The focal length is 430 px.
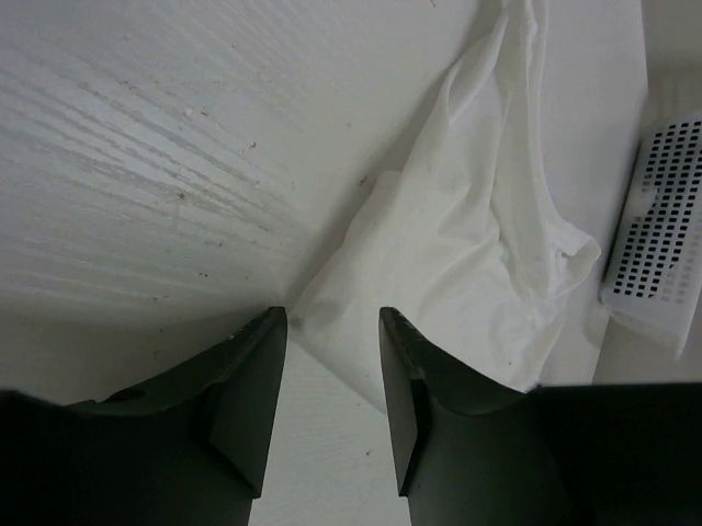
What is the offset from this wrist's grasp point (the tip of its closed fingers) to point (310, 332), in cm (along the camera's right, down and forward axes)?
(-0.8, 0.8, 1.9)

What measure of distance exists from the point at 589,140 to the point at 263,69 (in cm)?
39.5

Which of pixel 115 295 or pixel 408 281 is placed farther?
pixel 408 281

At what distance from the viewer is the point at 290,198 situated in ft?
0.483

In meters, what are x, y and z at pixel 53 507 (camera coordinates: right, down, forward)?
(-0.027, 0.022, 0.040)

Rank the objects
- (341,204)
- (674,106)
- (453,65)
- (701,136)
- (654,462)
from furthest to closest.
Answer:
(674,106) → (701,136) → (453,65) → (341,204) → (654,462)

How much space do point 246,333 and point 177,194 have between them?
0.043 metres

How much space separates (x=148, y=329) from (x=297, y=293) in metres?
0.056

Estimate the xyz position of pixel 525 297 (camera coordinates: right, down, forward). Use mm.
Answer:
(152, 24, 355)

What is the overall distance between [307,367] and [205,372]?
85 mm

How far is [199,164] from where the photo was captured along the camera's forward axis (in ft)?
0.394

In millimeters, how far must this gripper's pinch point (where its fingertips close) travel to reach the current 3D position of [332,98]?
78

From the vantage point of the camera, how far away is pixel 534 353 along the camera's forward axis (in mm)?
404

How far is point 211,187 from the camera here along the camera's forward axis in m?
0.124

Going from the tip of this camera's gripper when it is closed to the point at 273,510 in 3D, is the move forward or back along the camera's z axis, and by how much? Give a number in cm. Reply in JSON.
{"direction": "forward", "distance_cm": 2.3}

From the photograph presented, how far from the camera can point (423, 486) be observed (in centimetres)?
6.5

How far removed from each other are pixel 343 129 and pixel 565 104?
0.265 meters

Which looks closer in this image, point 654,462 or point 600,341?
point 654,462

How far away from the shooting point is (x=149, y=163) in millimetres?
110

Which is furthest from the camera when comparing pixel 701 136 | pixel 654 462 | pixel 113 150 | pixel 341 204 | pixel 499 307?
pixel 701 136

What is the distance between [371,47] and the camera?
162 mm

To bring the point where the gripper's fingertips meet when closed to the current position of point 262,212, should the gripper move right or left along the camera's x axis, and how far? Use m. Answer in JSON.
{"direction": "left", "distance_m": 0.021}

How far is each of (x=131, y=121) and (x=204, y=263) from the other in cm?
4.3

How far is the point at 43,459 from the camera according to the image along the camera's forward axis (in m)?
0.038

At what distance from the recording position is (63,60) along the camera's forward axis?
0.302ft

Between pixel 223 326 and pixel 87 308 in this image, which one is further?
pixel 223 326

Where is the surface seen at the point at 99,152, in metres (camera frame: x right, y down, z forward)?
(-0.058, -0.028, 0.101)
